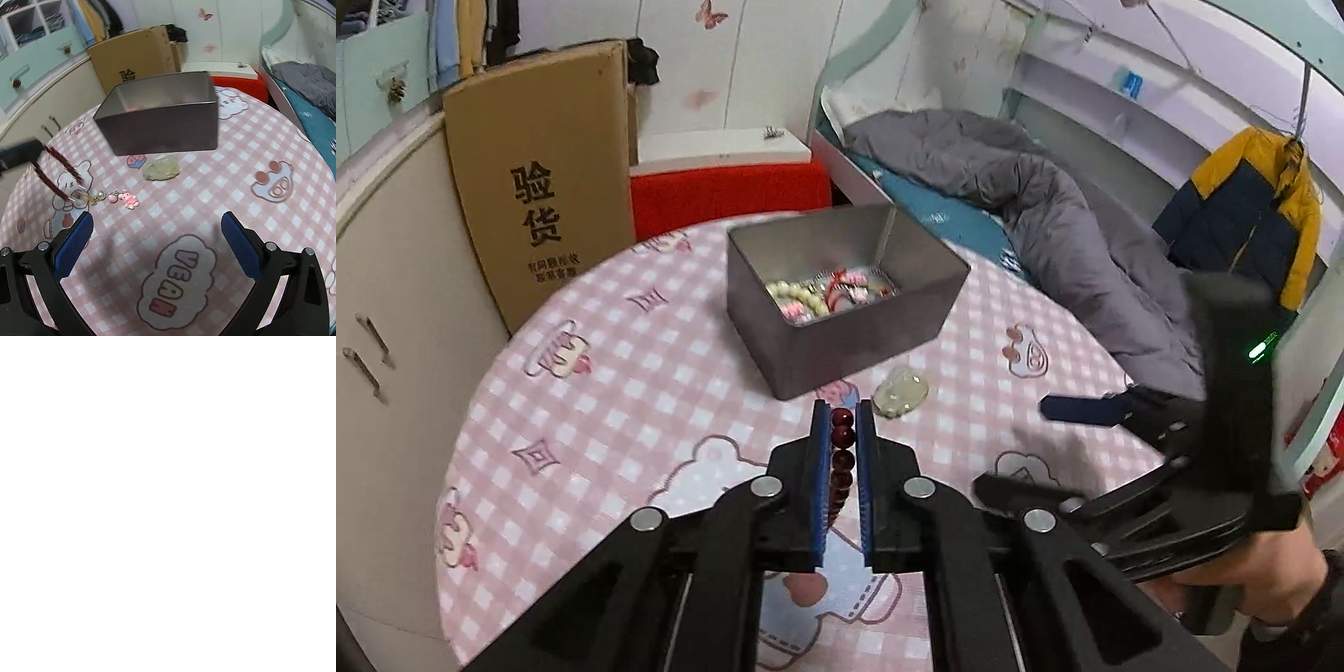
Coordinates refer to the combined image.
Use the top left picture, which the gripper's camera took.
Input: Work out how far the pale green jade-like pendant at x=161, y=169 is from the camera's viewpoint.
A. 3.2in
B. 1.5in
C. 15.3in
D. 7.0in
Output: D
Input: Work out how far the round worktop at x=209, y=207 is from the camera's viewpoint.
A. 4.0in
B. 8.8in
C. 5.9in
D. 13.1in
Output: C
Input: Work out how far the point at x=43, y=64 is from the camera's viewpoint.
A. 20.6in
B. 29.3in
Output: A
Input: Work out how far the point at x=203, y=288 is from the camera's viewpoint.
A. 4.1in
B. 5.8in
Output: A
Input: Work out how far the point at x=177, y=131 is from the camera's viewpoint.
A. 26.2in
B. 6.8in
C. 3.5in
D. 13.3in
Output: B
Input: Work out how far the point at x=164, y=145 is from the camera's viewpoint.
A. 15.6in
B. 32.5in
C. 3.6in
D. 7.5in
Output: D
